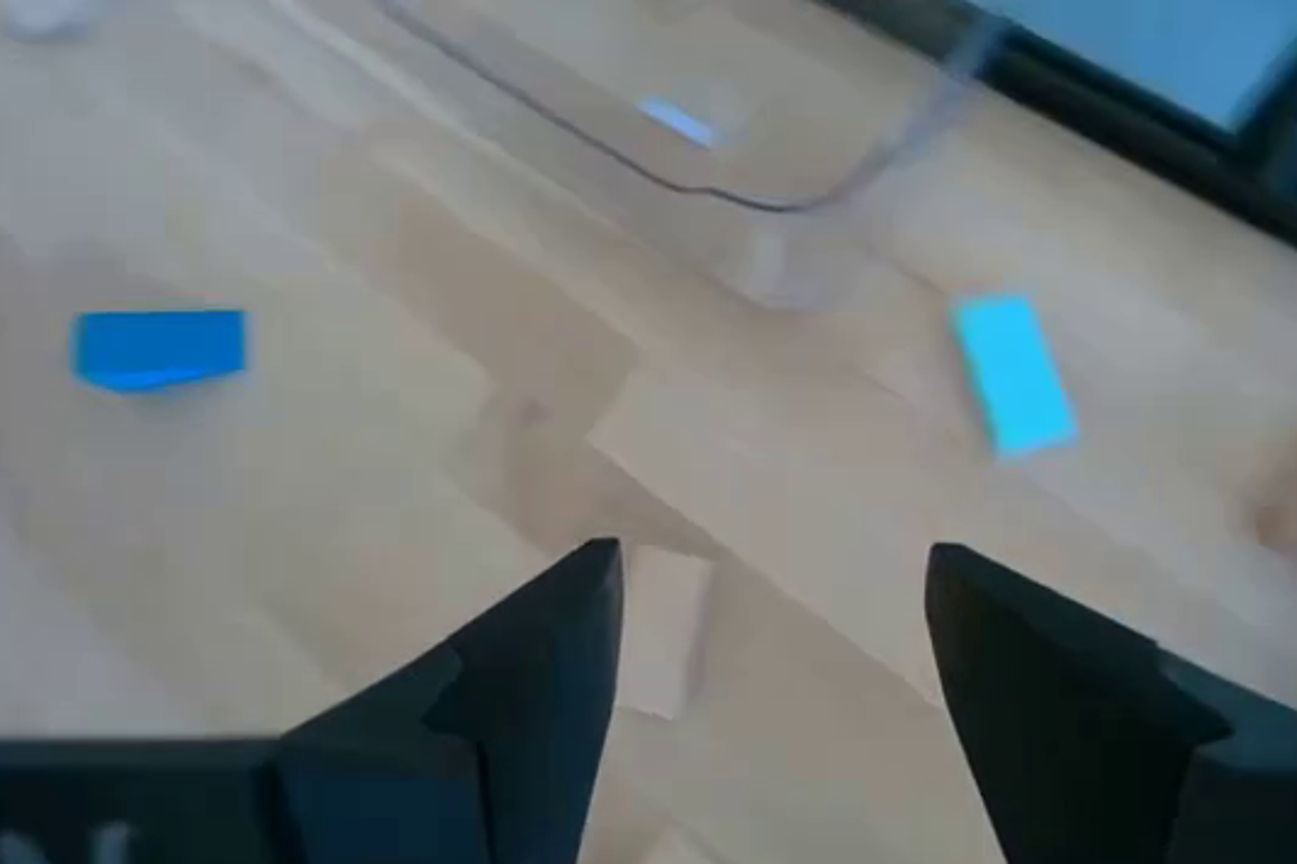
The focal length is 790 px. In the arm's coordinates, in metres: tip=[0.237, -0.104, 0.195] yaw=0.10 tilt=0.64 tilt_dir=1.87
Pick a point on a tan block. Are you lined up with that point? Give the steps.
Tan block: at (665, 575)
Where the gripper would land, going straight down: (807, 626)
Offset right in the picture ~ -0.057 m
Offset up in the picture ~ 0.020 m
Picture right, in the arm's axes = (cos(yaw), sin(yaw)) = (cos(0.10), sin(0.10)) = (0.995, 0.100)
Picture up, in the arm's axes = (-sin(yaw), cos(yaw)) = (-0.100, 0.995)
Move = offset right * picture right + offset up * picture up = -0.057 * (0.995, 0.100) + 0.020 * (-0.100, 0.995) = (-0.059, 0.014) m
Target = tip + move = (0.237, -0.104) + (-0.059, 0.014) = (0.178, -0.090) m
Length of the move = sqrt((-0.059)**2 + 0.014**2) = 0.061 m
Lined up (within 0.02 m)? 0.061 >= 0.02, so no
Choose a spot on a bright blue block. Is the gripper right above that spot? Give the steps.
Bright blue block: at (1032, 424)
Where the gripper would land, going straight down: (807, 626)
Offset right in the picture ~ 0.094 m
Offset up in the picture ~ 0.080 m
Picture right, in the arm's axes = (cos(yaw), sin(yaw)) = (cos(0.10), sin(0.10)) = (0.995, 0.100)
Picture up, in the arm's axes = (-sin(yaw), cos(yaw)) = (-0.100, 0.995)
Move = offset right * picture right + offset up * picture up = 0.094 * (0.995, 0.100) + 0.080 * (-0.100, 0.995) = (0.086, 0.089) m
Target = tip + move = (0.237, -0.104) + (0.086, 0.089) = (0.323, -0.015) m
Length of the move = sqrt(0.086**2 + 0.089**2) = 0.124 m
Lined up (within 0.02 m)? 0.124 >= 0.02, so no
